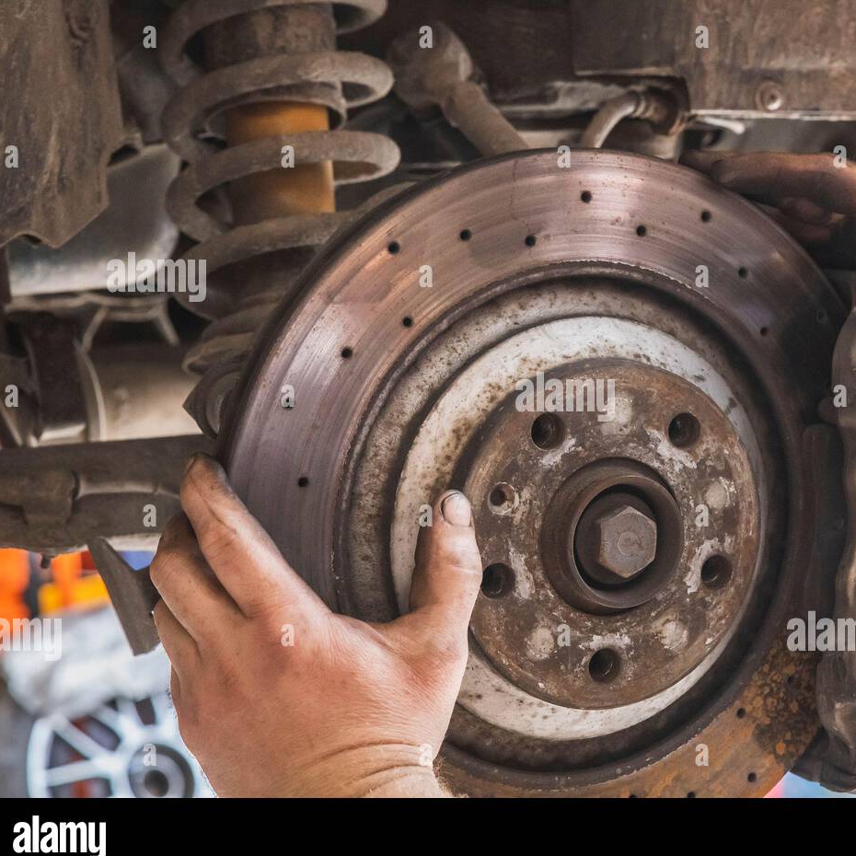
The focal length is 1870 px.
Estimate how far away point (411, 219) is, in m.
0.894
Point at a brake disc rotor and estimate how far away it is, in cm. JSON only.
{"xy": [572, 462], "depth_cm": 90.6}
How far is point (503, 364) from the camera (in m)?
0.915
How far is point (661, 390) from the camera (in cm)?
92.5
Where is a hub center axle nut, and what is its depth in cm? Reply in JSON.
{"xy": [618, 542], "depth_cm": 89.9}
